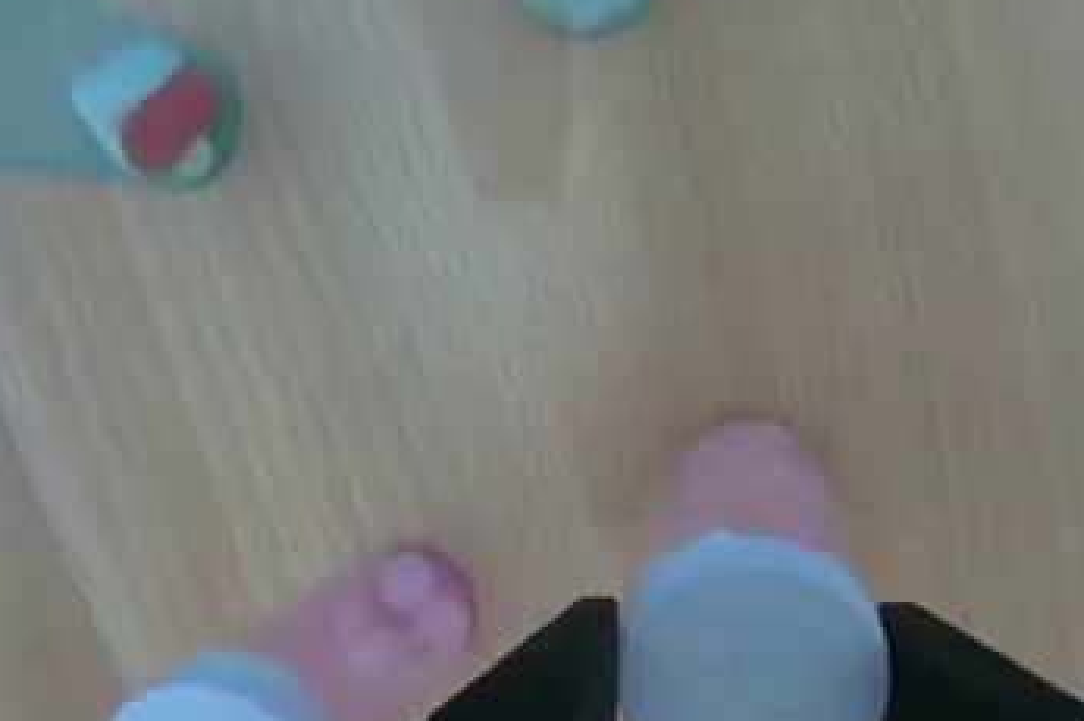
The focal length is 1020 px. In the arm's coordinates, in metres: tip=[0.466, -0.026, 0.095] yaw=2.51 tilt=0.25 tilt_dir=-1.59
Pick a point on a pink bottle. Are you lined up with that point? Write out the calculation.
Pink bottle: at (740, 663)
Where the gripper would land: (751, 649)
Error right in the picture: about -0.001 m
Error up in the picture: about 0.003 m
Picture right, in the arm's axes = (cos(yaw), sin(yaw)) = (cos(2.51), sin(2.51)) = (-0.807, 0.590)
Picture up, in the arm's axes = (-sin(yaw), cos(yaw)) = (-0.590, -0.807)
Move = error right * picture right + error up * picture up = -0.001 * (-0.807, 0.590) + 0.003 * (-0.590, -0.807) = (-0.001, -0.003) m
New position = tip + move = (0.466, -0.026) + (-0.001, -0.003) = (0.465, -0.029) m
Length of the move = sqrt((-0.001)^2 + (-0.003)^2) = 0.003 m
Lined up (within 0.02 m)? 0.003 < 0.02, so yes
